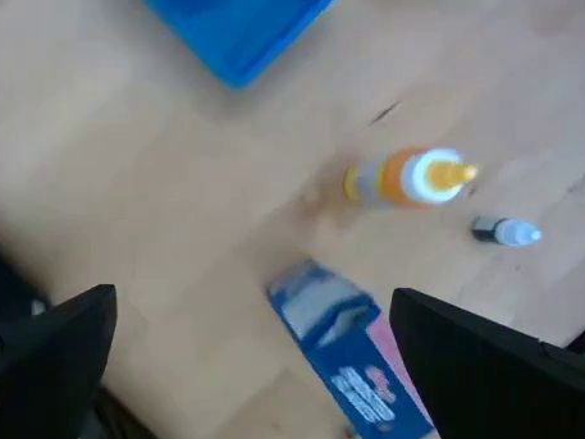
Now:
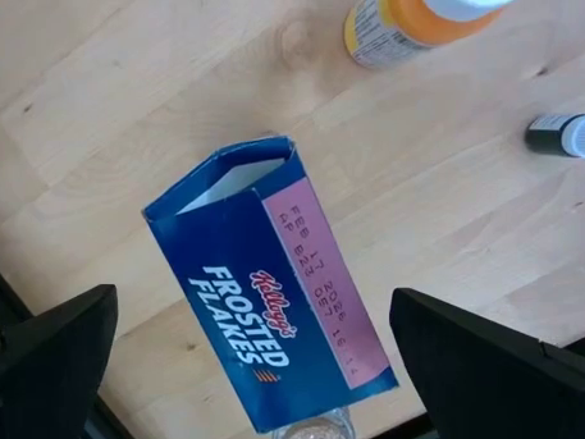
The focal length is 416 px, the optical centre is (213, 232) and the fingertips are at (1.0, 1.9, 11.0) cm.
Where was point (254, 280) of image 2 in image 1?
[367, 372]
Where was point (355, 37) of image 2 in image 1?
[355, 195]
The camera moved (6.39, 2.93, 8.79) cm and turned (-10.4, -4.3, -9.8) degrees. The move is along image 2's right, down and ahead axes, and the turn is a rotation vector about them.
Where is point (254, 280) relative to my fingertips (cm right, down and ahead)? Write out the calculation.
Match in image 1: (367, 372)
Lens distortion: small
Without the rotation = (367, 372) rotated by (10.4, 4.3, 9.8) degrees = (375, 321)
Disparity in x = 375 - 254 = 121 px
Pixels from centre = 375 - 213 = 162 px
Depth = (focal length * move right - pixels from centre * move ahead) / disparity = (416 * 6.39 - 162 * 8.79) / 121 = (2658.24 - 1423.98) / 121 = 1234.26 / 121 = 10.2 cm
Right of the camera = (x - centre x) * depth / focal length = (254 - 213) * 10.2 / 416 = 1.0 cm
Down from the camera = (y - centre y) * depth / focal length = (280 - 232) * 10.2 / 416 = 1.2 cm
Offset = (right, down, depth) - fingertips = (1.0, 1.2, 10.2) - (1.0, 1.9, 11.0) = (0.0, -0.7, -0.8) cm
Between the fingers? yes
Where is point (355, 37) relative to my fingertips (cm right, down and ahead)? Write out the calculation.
Match in image 1: (355, 195)
Lens distortion: small
Without the rotation = (355, 195) rotated by (10.4, 4.3, 9.8) degrees = (407, 144)
Disparity in y = 144 - 37 = 107 px
Pixels from centre = 144 - 232 = -88 px
Depth = (focal length * move down - pixels from centre * move ahead) / disparity = (416 * 2.93 - (-88) * 8.79) / 107 = (1218.88 - (-773.52)) / 107 = 1992.4 / 107 = 18.6 cm
Right of the camera = (x - centre x) * depth / focal length = (355 - 213) * 18.6 / 416 = 6.3 cm
Down from the camera = (y - centre y) * depth / focal length = (37 - 232) * 18.6 / 416 = -8.7 cm
Offset = (right, down, depth) - fingertips = (6.3, -8.7, 18.6) - (1.0, 1.9, 11.0) = (5.3, -10.6, 7.6) cm
Between the fingers? no
